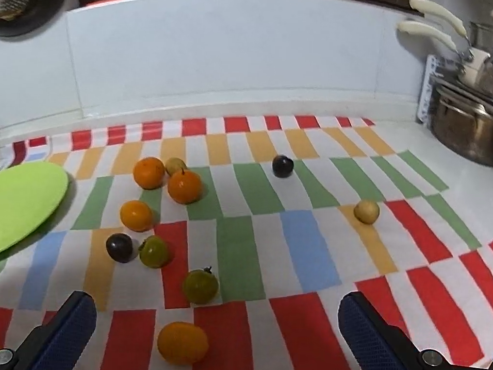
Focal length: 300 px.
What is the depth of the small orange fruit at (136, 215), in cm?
31.0
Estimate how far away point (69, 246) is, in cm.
29.2
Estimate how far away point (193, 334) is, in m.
0.187
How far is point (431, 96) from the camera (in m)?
0.501
